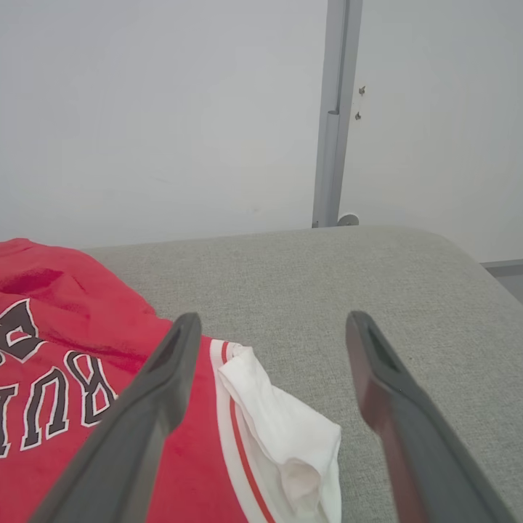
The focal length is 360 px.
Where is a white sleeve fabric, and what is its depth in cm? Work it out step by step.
Pixel: (296, 434)
Edge pixels: (259, 448), (321, 415)
Size in pixels = sqrt((321 - 259)^2 + (448 - 415)^2) = 70 px
Real size ≈ 4.4 cm
Distance from the camera = focal length * real size / size in pixels = 360 * 4.4 / 70 = 22.6 cm
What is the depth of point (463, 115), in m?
0.605
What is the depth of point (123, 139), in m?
0.503
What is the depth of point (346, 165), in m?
0.630
